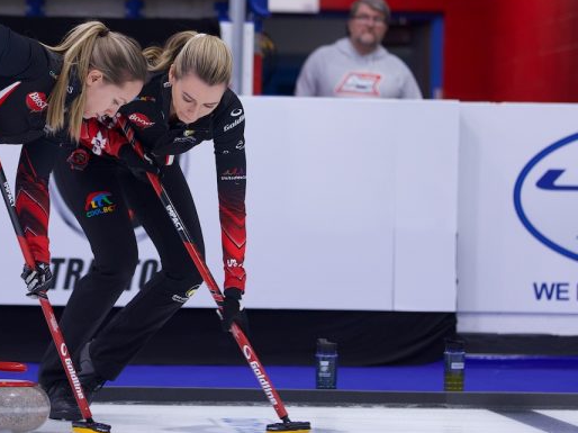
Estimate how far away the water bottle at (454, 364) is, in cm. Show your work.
Opposite edges: (455, 338), (454, 391)
True size ≈ 19.5 cm
Apparent size = sqrt((455 - 454)^2 + (391 - 338)^2) = 53 px
Focal length ≈ 2540 px
Depth = focal length * true size / apparent size = 2540 * 19.5 / 53 = 934.5 cm
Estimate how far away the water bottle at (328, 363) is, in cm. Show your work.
Opposite edges: (326, 338), (326, 389)
True size ≈ 18.6 cm
Apparent size = 389 - 338 = 51 px
Depth = focal length * true size / apparent size = 2540 * 18.6 / 51 = 926.4 cm
